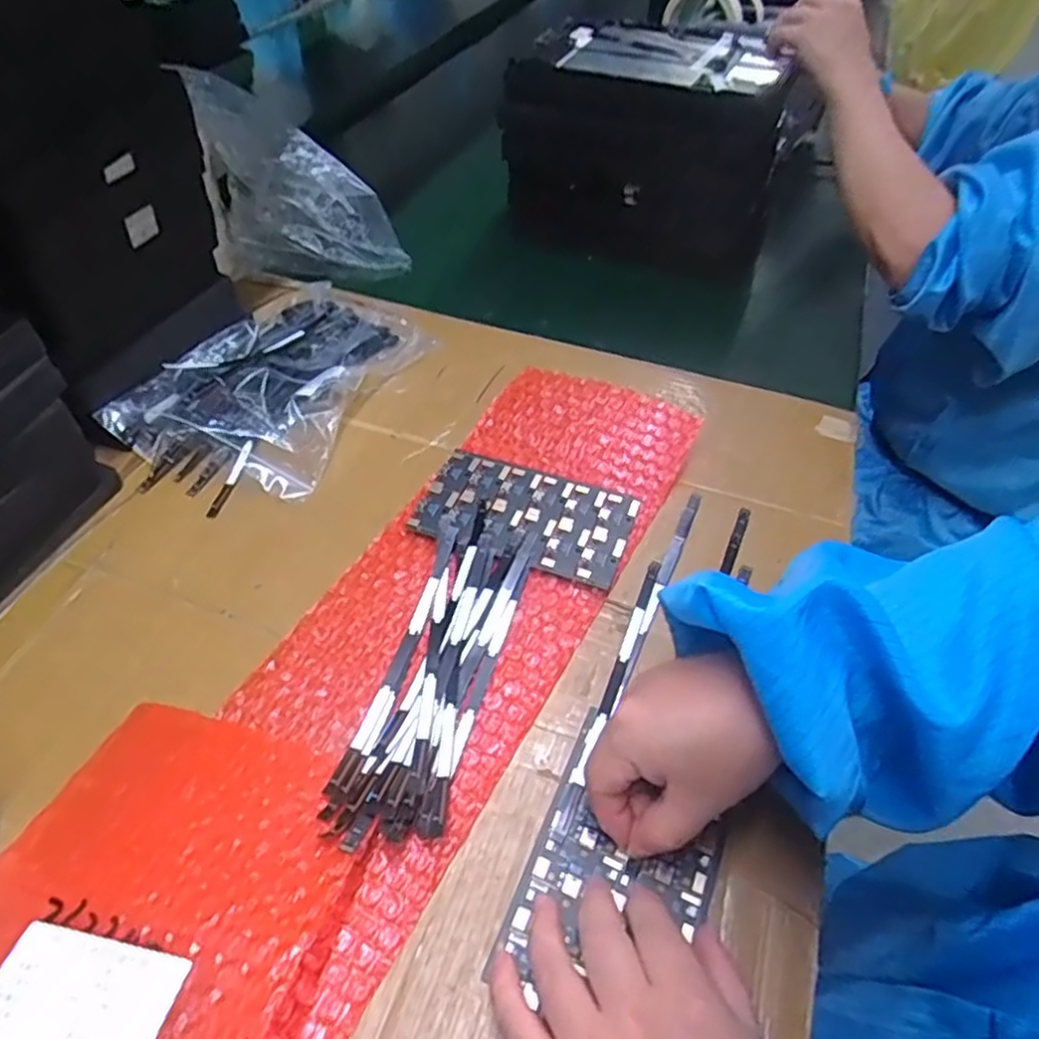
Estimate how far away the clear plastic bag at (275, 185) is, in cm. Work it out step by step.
Edge pixels: (168, 67), (409, 269)
True size ~ 26.2 cm
Size in pixels = sqrt((409 - 168)**2 + (269 - 67)**2) = 314 px
Focal length ~ 710 px
Depth = focal length * true size / size in pixels = 710 * 26.2 / 314 = 59.2 cm
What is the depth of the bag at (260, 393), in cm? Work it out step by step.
Edge pixels: (347, 299), (194, 493)
True size ~ 18.4 cm
Size in pixels = sqrt((347 - 194)**2 + (493 - 299)**2) = 247 px
Depth = focal length * true size / size in pixels = 710 * 18.4 / 247 = 52.9 cm
